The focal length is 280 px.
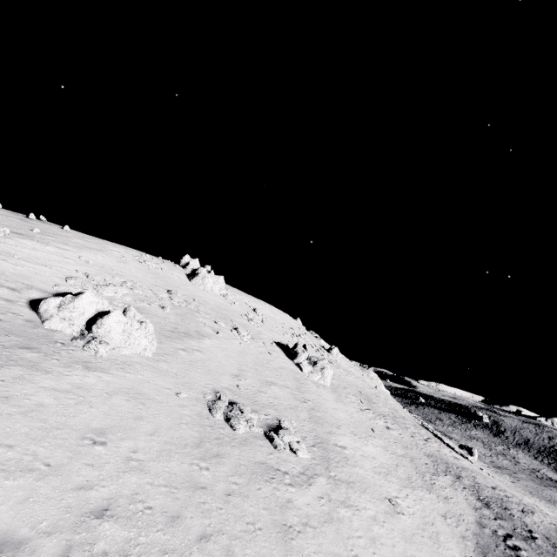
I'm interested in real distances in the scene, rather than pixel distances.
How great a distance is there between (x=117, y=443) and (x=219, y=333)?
18894mm

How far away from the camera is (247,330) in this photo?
37500 millimetres

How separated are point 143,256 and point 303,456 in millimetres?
37705

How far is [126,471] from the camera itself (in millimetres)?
10164

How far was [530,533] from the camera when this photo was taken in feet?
63.6

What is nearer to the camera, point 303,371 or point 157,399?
point 157,399

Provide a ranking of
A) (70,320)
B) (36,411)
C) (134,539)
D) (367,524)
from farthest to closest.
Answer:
(70,320), (367,524), (36,411), (134,539)

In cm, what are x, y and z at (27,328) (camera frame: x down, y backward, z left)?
(278, -1549, 1397)

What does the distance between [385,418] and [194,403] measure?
27189mm

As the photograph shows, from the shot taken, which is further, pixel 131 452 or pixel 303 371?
pixel 303 371

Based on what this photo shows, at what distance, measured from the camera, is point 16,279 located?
66.3 feet

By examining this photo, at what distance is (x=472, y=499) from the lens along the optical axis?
21.9 m

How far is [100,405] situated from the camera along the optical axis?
12.7m

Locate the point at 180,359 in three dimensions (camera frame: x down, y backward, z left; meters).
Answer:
(6.07, -21.00, 7.38)

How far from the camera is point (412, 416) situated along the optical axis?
152 ft

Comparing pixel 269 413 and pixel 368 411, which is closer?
pixel 269 413

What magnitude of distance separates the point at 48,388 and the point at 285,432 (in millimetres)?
12834

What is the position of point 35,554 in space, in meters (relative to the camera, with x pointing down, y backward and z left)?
(6.71, -6.77, 5.91)

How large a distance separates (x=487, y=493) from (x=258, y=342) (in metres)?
25.5

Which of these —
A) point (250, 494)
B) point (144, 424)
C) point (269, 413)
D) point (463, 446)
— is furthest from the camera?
point (463, 446)

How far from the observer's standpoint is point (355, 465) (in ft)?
63.5

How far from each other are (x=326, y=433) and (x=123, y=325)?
55.7 ft

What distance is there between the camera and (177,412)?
14.9 m
